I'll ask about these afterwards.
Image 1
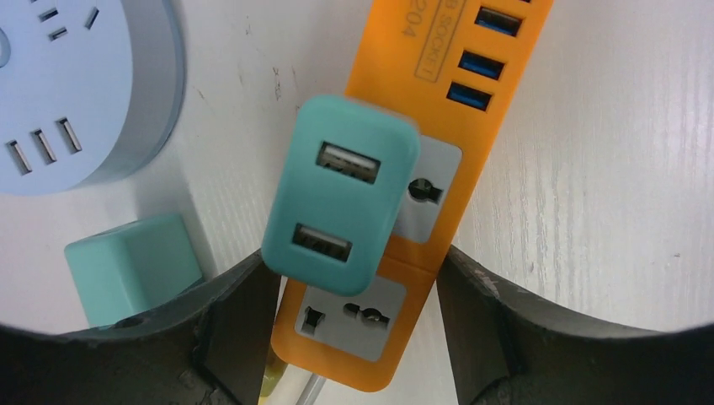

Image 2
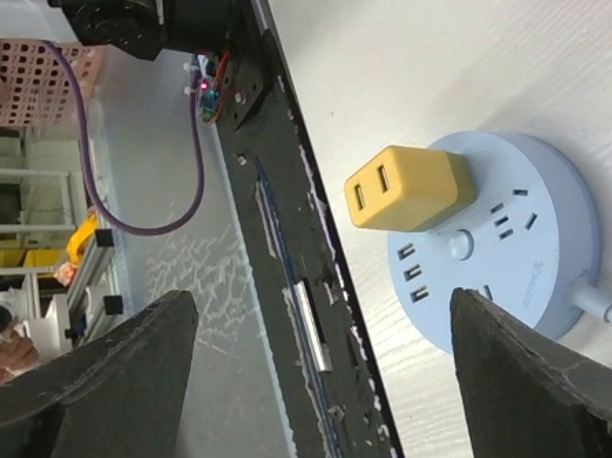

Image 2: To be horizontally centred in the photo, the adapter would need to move left.
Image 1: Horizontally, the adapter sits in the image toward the left.
